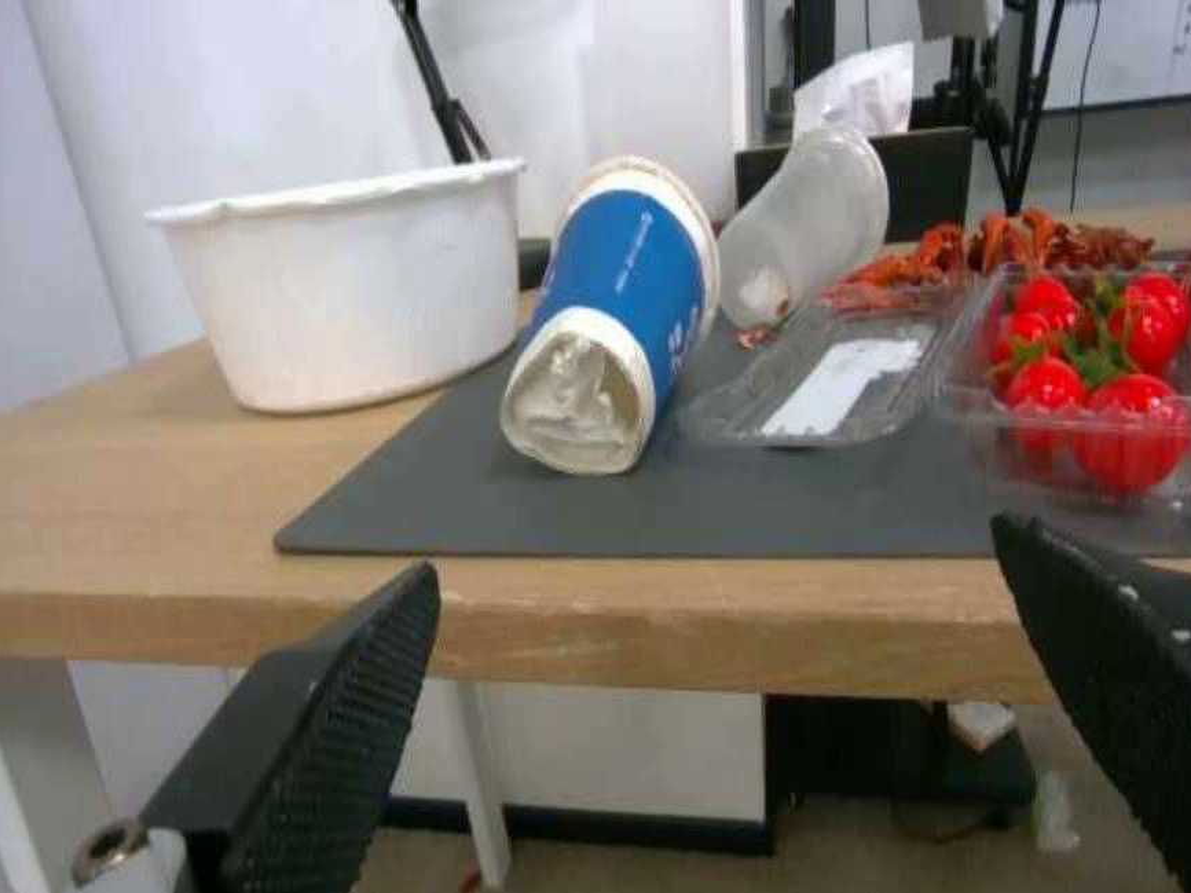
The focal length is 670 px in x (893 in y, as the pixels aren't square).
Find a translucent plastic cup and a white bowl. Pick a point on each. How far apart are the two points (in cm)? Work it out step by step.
Translucent plastic cup: at (814, 224), depth: about 46.4 cm
White bowl: at (341, 293), depth: about 36.9 cm
Offset in the image plane: about 29.0 cm
Depth offset = 46.4 - 36.9 = 9.5 cm
Distance = sqrt(offset in the image plane^2 + depth offset^2) = sqrt(29.0^2 + 9.5^2) = 30.5 cm
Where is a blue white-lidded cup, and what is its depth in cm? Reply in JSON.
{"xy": [630, 291], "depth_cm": 27.9}
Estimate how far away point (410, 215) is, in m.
0.367
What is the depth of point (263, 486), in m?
0.323
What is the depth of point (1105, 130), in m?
2.330
